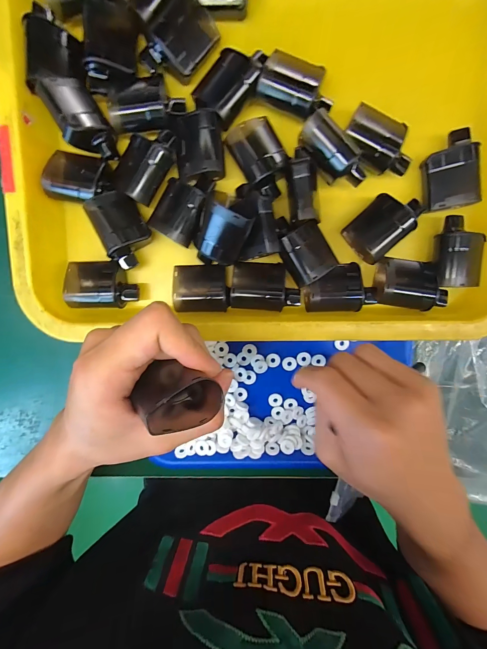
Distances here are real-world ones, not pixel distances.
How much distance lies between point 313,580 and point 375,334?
0.207 metres

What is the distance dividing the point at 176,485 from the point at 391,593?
0.335 meters

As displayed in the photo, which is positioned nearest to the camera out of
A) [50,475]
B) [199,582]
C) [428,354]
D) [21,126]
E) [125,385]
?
[125,385]

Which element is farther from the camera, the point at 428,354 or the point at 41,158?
the point at 428,354

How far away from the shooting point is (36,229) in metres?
0.215

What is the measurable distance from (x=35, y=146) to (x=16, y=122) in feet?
0.052

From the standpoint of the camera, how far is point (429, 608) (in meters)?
0.219

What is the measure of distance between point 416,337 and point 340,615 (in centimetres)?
21.3

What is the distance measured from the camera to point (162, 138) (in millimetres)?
212

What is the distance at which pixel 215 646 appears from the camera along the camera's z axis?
0.594 feet

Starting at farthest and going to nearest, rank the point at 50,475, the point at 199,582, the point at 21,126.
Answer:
the point at 199,582, the point at 21,126, the point at 50,475

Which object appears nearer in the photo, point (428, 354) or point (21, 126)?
point (21, 126)

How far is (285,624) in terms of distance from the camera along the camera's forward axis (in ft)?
0.650

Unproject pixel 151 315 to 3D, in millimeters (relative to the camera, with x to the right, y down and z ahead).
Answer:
(-41, -4, 127)

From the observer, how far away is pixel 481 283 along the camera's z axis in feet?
0.742

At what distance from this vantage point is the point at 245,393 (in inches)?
11.06

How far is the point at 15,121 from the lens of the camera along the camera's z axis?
0.657 ft

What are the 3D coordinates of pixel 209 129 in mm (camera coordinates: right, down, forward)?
(-25, -143, 208)

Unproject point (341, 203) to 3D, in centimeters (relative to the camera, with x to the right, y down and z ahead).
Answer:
(8.0, -9.9, 23.2)

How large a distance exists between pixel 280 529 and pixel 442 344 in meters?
0.235

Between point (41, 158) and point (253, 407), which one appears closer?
point (41, 158)

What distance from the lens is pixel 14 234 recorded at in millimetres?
208
